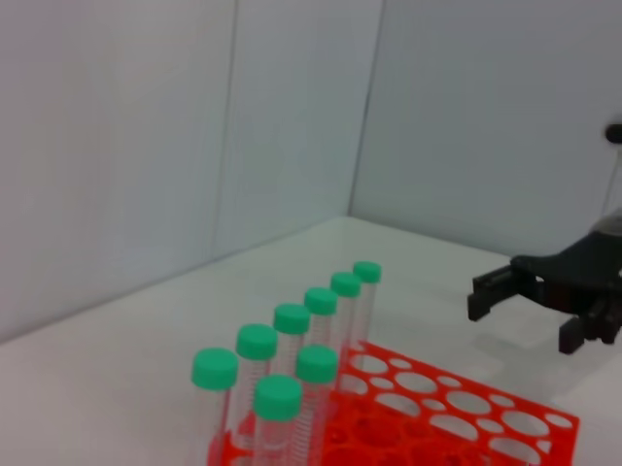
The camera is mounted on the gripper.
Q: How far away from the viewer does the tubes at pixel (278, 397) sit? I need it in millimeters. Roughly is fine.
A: Approximately 251mm
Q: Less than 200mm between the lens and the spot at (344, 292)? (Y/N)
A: N
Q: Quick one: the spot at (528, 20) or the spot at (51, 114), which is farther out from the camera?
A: The spot at (528, 20)
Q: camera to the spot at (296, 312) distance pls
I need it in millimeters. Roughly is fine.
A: Approximately 335mm
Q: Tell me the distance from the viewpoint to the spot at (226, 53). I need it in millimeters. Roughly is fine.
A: Approximately 625mm
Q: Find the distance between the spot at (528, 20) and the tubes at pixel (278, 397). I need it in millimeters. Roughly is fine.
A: Approximately 760mm
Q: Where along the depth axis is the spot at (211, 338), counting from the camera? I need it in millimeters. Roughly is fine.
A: Approximately 538mm
